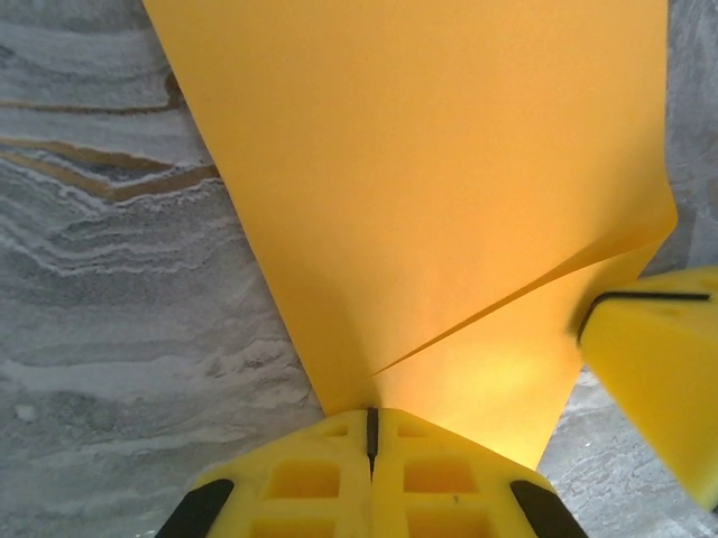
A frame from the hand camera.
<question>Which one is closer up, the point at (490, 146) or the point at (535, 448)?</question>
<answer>The point at (490, 146).</answer>
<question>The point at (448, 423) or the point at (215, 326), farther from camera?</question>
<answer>The point at (448, 423).</answer>
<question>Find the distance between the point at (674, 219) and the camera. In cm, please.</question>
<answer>11.0cm.</answer>
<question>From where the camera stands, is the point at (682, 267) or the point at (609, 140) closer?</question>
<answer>The point at (609, 140).</answer>
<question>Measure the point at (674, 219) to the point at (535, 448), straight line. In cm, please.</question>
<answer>7.0cm.</answer>
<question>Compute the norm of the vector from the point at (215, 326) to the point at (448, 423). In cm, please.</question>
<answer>5.9cm.</answer>
